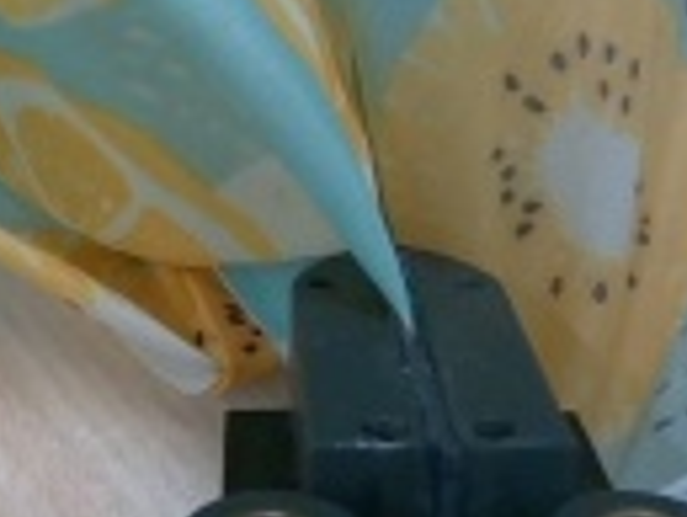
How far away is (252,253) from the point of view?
0.337 ft

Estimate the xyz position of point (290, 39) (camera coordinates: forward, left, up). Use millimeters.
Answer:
(106, 5, 20)

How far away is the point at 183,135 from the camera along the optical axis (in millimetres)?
98

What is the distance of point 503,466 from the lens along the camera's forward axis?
0.079 m

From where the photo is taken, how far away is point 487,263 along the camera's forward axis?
0.353ft

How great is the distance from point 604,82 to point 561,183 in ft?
0.077

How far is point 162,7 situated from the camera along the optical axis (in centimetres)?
11.4

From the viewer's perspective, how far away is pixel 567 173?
0.103 metres

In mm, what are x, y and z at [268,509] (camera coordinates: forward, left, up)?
(74, 5, -16)

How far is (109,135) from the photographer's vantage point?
101 millimetres

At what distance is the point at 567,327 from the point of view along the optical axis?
10.5 cm

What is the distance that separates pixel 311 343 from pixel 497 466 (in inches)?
0.75

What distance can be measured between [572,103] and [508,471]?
0.052 metres

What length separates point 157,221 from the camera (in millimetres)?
103

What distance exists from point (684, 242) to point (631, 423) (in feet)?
0.054

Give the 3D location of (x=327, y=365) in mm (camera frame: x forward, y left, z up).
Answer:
(88, 1, -8)
